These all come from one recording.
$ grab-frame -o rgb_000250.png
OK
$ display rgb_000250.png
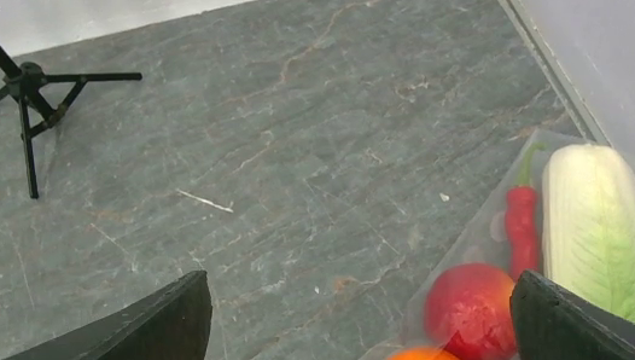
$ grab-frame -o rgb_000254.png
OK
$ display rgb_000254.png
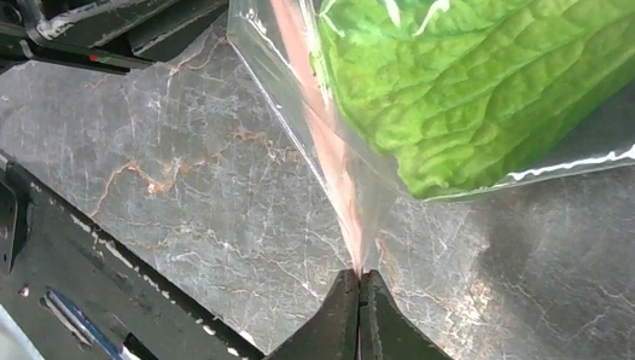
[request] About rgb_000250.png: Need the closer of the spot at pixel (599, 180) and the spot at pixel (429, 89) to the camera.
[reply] The spot at pixel (599, 180).
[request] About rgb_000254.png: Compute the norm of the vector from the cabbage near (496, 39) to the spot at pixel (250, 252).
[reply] Approx. 6.5 in.
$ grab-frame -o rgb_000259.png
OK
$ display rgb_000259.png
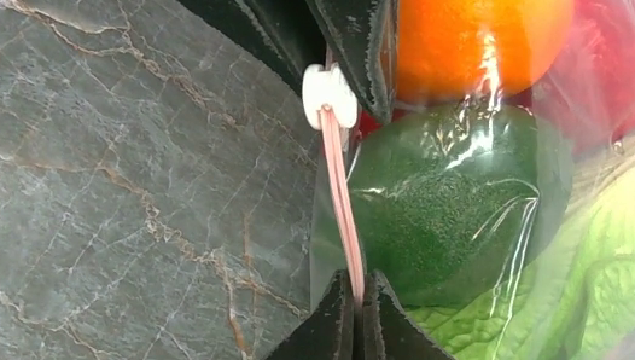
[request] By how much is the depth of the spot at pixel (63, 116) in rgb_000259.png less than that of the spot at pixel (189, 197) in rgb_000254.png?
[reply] 3.2 in.
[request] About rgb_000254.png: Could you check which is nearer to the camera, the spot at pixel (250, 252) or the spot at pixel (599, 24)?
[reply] The spot at pixel (599, 24).
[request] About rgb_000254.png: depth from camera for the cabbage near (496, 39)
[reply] Approx. 4.5 in.
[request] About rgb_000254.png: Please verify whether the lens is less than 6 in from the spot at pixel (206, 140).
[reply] No.
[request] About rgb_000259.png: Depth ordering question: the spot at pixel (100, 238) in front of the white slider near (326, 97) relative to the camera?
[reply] No.
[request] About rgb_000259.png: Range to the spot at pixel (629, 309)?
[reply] Approx. 8.8 in.
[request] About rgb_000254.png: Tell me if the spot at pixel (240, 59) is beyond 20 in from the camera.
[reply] No.
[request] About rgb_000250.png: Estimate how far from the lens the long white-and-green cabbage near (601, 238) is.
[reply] Approx. 13.4 in.
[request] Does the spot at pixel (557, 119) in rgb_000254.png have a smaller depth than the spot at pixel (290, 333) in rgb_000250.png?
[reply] Yes.
